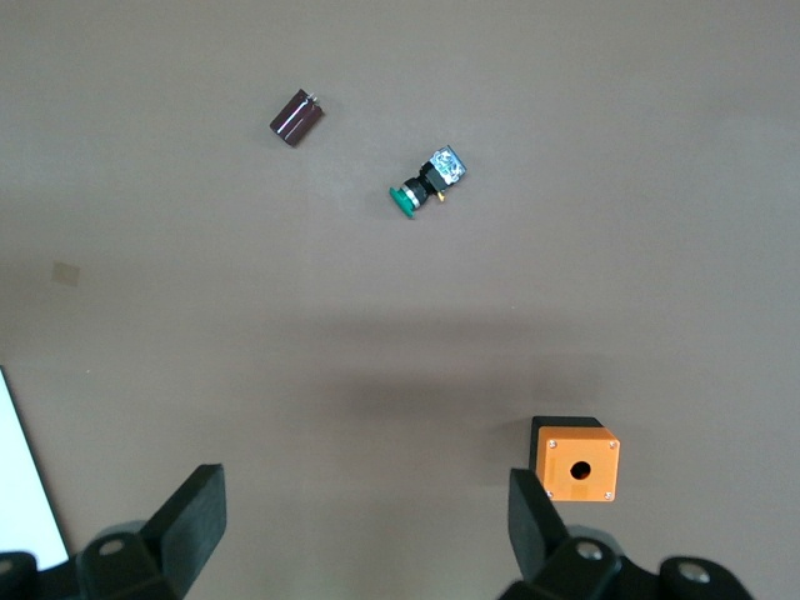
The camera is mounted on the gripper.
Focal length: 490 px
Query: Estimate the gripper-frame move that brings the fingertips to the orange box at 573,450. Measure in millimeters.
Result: 194 mm to the right / 137 mm down / 332 mm forward
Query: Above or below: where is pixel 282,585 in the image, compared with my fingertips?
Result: below
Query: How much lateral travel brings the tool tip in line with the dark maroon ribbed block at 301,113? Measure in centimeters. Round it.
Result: 9 cm to the left
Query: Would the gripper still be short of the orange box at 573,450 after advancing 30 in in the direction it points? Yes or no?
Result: no
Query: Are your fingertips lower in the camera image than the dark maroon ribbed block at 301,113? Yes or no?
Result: yes
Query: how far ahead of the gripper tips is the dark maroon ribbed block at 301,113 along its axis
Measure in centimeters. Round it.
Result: 36 cm
